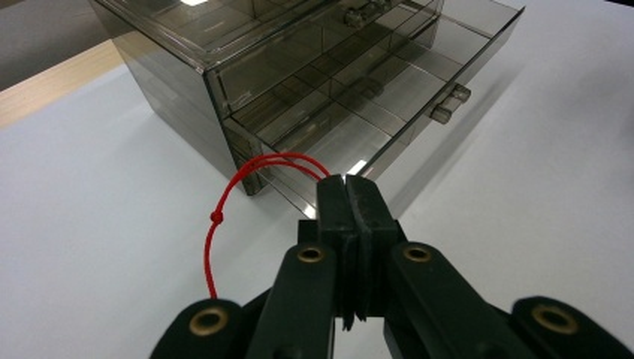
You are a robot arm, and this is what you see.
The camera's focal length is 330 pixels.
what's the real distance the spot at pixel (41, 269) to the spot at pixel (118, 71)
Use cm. 20.6 centimetres
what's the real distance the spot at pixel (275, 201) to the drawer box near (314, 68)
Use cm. 9.4 centimetres
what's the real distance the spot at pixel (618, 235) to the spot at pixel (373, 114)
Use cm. 18.6 centimetres
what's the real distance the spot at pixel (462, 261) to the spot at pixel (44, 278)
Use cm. 26.2 centimetres
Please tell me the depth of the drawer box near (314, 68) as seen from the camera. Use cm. 21.1 centimetres
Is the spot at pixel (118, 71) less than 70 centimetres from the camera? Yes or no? yes
